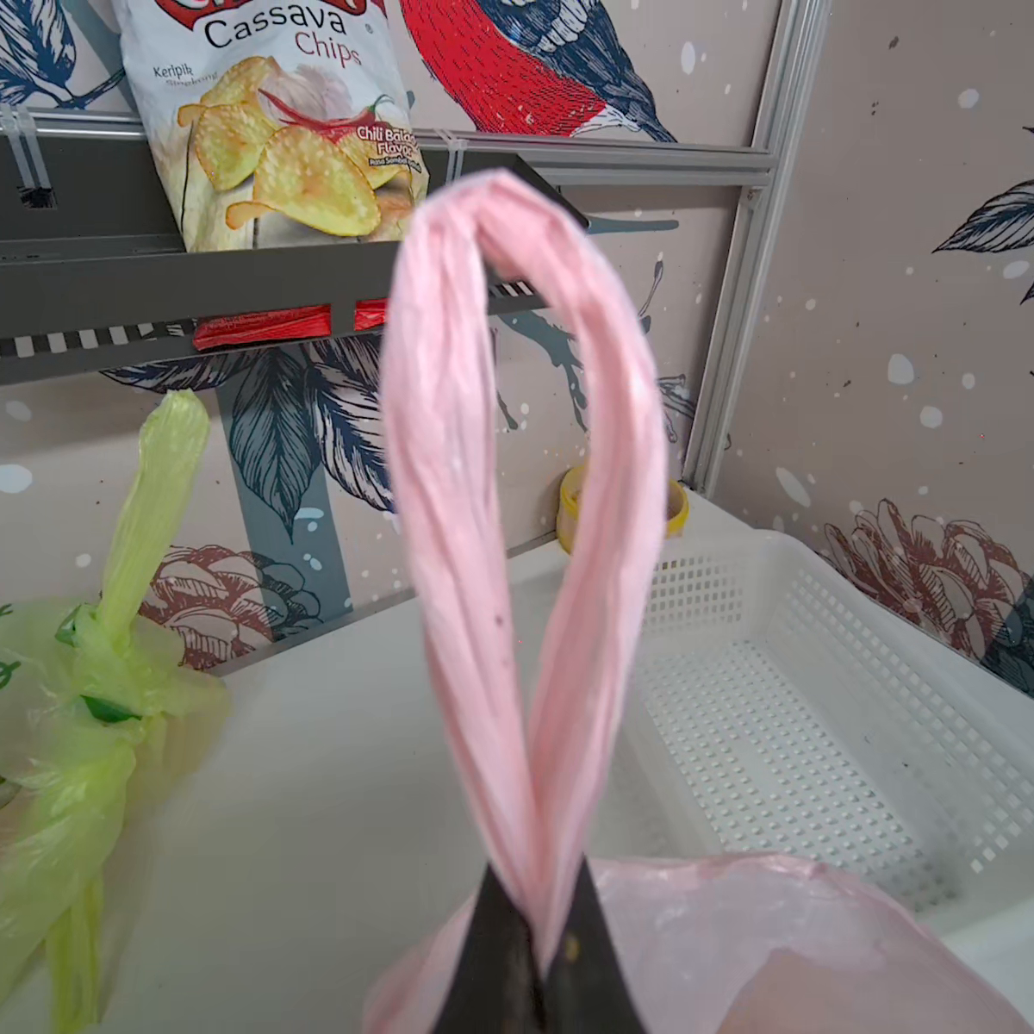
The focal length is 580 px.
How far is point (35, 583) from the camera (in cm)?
47.8
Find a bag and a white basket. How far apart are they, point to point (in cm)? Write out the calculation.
Bag: pixel (267, 88), depth ≈ 33.5 cm
White basket: pixel (801, 744), depth ≈ 52.2 cm
Difference across the image ≈ 58.3 cm
Depth difference = 52.2 - 33.5 = 18.7 cm
Straight-line distance = √(difference across the image² + depth difference²) = √(58.3² + 18.7²) = 61.2 cm
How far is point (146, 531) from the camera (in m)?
0.317
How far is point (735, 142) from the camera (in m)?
0.716
